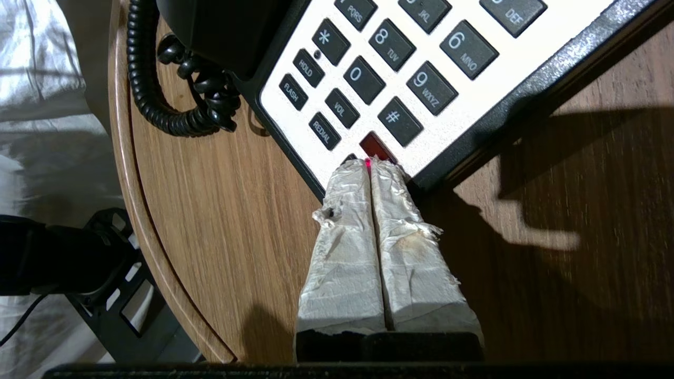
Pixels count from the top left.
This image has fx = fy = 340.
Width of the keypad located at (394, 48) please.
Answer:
~1.0 cm
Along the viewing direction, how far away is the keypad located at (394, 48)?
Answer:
~11.7 cm
